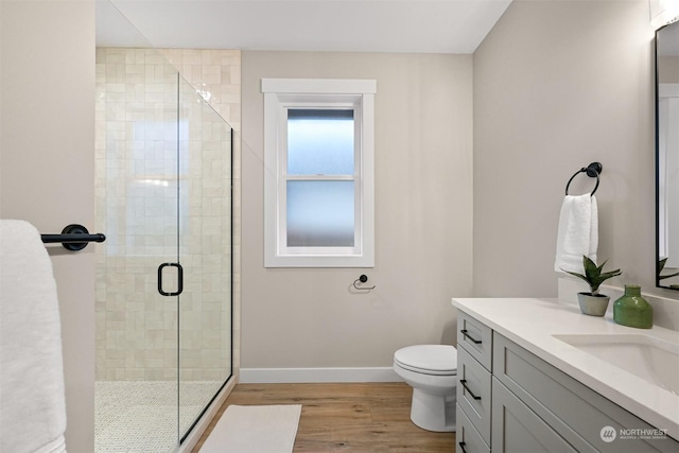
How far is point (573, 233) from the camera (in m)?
1.384
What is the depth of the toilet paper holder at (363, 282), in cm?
262.3
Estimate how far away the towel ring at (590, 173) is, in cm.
141.8
